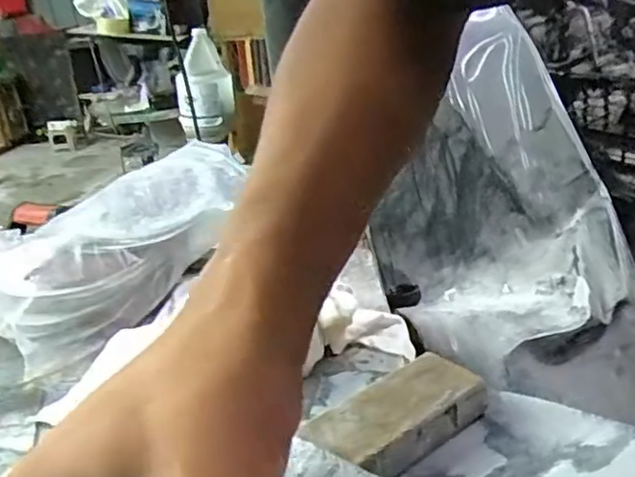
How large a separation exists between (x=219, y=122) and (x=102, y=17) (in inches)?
29.76

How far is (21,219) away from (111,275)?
0.653 m

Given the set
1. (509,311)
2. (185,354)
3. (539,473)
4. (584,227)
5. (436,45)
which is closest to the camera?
(185,354)

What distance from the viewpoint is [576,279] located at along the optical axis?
485 mm

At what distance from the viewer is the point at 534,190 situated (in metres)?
0.542

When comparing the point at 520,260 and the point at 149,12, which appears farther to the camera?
the point at 149,12

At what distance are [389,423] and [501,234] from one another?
28.8cm

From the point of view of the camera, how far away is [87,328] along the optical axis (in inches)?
17.09

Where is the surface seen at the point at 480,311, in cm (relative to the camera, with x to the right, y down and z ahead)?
(12.3, 5.5, 47.0)

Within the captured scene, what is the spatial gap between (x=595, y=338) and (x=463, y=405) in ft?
0.660

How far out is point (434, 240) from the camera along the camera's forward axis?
1.778 feet

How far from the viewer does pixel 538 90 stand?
565 mm

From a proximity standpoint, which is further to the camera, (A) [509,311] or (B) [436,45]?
(A) [509,311]

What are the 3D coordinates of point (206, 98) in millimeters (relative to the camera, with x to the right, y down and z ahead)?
(-282, -357, 1601)

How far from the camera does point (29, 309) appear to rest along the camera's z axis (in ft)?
1.388

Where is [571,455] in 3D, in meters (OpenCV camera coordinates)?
(0.121, 0.103, 0.295)

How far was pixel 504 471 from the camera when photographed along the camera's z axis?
0.290m

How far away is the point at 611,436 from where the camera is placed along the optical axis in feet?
0.996

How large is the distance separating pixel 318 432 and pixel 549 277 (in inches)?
11.16

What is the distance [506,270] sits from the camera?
523mm

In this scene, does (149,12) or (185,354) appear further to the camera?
(149,12)

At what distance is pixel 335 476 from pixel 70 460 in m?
0.116

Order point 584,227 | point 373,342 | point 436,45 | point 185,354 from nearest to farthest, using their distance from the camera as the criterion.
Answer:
point 185,354 < point 436,45 < point 373,342 < point 584,227
